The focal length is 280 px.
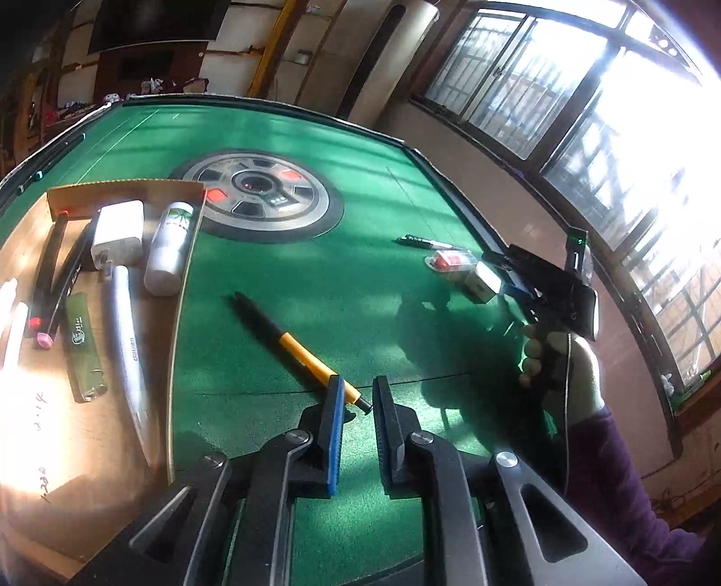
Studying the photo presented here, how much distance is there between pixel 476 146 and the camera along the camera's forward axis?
117.8 centimetres

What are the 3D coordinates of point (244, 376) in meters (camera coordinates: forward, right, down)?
(0.168, -0.073, 0.042)

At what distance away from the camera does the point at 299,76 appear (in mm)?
1557

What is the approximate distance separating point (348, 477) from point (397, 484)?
109mm

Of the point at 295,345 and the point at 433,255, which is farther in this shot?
the point at 433,255

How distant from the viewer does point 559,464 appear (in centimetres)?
20.8

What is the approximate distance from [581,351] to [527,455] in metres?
0.12

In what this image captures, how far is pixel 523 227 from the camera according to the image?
3.323 ft

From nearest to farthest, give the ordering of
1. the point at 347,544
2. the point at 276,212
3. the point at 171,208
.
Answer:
the point at 347,544
the point at 171,208
the point at 276,212

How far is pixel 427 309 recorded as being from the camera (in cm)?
28.6

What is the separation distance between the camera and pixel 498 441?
8.46 inches

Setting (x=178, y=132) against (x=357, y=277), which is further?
(x=178, y=132)

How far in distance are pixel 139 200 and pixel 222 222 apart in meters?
0.09

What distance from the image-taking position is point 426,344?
0.834ft

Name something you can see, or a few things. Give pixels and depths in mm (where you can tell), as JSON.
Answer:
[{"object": "yellow-and-black pen", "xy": [289, 343], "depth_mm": 188}, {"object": "flat cardboard tray", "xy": [68, 406]}, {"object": "table", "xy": [361, 189], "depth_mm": 400}]

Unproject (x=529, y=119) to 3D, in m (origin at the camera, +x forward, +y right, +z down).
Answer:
(0.978, 0.914, -1.014)

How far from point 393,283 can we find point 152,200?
258 mm

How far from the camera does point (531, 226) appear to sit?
3.216 feet
